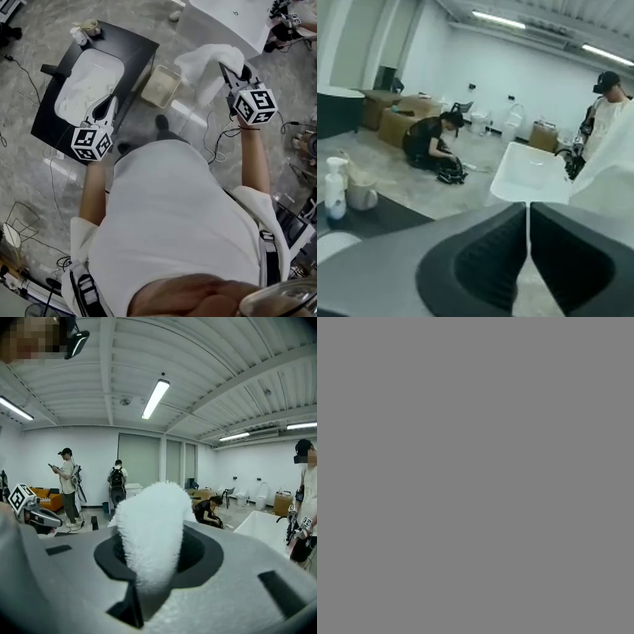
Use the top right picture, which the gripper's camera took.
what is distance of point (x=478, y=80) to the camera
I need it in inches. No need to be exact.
176 in

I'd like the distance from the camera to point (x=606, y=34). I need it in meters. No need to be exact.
2.50 m

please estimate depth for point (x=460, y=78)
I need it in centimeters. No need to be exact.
458 cm

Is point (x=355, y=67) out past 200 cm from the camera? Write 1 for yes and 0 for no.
1

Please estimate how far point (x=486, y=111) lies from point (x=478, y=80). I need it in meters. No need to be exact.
0.79 m

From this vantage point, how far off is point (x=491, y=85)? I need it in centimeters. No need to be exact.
443 cm

